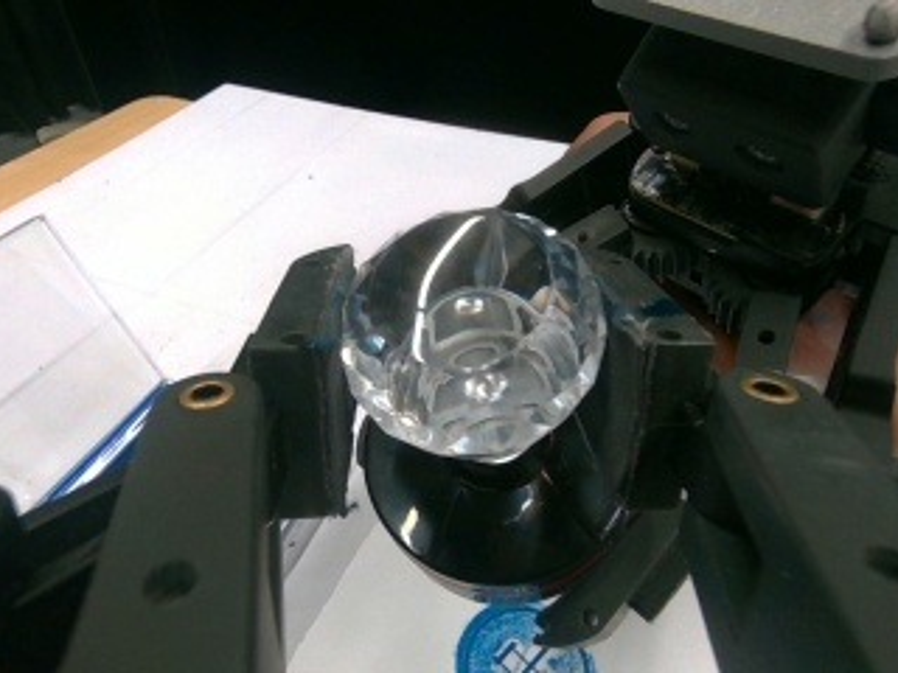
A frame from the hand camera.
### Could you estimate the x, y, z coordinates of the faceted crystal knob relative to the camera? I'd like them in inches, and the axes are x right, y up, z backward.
(0.3, 0.1, -3.6)

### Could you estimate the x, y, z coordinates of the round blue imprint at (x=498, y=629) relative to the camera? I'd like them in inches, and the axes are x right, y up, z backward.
(1.0, -3.9, -8.0)

